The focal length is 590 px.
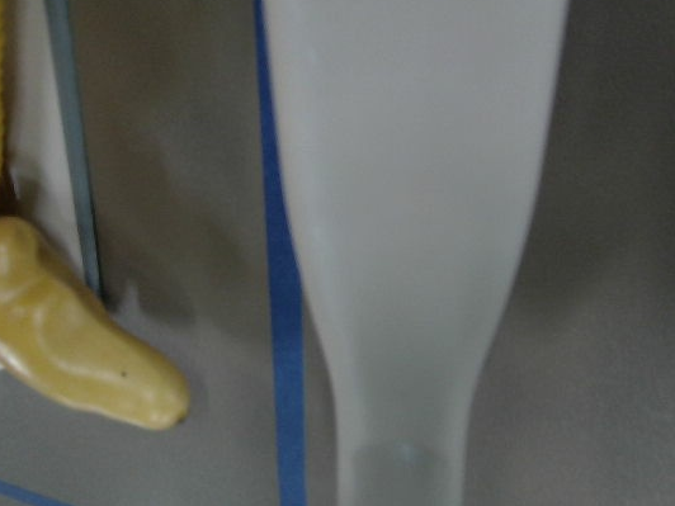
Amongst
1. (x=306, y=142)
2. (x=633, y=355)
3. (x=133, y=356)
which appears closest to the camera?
(x=306, y=142)

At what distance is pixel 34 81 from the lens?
162 mm

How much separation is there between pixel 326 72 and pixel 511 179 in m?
0.035

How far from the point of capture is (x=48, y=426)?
9.45 inches

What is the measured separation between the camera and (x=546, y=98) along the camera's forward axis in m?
0.094

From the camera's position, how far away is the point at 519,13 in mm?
87

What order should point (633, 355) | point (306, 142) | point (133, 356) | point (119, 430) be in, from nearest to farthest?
point (306, 142), point (633, 355), point (133, 356), point (119, 430)

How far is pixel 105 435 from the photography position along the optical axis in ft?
0.750

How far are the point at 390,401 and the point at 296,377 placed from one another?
0.239ft

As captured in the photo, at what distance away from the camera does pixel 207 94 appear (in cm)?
14.5

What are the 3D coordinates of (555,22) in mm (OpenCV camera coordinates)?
(33, -35, 89)

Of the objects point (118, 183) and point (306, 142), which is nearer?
point (306, 142)

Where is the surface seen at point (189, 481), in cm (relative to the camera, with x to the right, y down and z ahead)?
(-5.6, 8.6, 22.3)

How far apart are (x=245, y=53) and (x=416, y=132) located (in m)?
0.062

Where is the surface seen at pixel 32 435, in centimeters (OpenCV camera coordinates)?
(-12.9, 7.7, 24.8)

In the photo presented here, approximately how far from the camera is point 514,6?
0.283 feet

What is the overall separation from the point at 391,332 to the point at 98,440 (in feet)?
0.571

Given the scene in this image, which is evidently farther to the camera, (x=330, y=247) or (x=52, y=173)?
(x=52, y=173)

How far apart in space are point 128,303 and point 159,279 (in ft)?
0.059

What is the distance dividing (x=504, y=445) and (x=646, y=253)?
68 millimetres

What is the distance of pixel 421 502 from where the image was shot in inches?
4.55

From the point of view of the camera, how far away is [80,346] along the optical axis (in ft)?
0.539

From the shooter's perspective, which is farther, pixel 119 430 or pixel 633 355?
pixel 119 430
